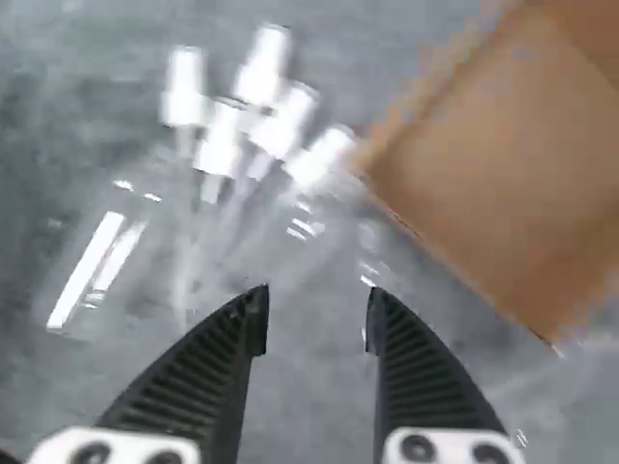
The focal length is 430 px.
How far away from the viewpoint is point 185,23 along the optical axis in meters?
0.24

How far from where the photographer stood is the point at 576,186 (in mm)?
276

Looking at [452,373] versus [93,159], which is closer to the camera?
[452,373]

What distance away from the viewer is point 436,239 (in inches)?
10.77

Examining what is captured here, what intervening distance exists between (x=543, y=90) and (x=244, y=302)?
0.24 metres

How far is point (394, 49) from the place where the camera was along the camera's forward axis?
0.25m

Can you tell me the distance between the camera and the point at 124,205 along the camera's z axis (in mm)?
253

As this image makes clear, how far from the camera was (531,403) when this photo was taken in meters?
0.29

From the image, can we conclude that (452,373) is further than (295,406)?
No

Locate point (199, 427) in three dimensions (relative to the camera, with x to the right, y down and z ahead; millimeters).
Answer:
(-22, 37, 82)

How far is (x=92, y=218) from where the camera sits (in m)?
0.25

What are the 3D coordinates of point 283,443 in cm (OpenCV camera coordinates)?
(-2.2, 13.6, 28.2)

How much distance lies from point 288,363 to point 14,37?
0.24 metres

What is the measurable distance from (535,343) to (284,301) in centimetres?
16.2

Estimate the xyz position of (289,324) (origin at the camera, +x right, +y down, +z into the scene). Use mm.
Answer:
(-17, 57, 271)

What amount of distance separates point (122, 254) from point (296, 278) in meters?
0.10

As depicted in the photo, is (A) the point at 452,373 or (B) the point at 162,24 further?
(B) the point at 162,24

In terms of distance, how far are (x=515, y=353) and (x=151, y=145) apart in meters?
0.26

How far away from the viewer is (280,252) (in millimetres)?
263

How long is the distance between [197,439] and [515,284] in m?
0.25

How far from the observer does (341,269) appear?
26.7 centimetres
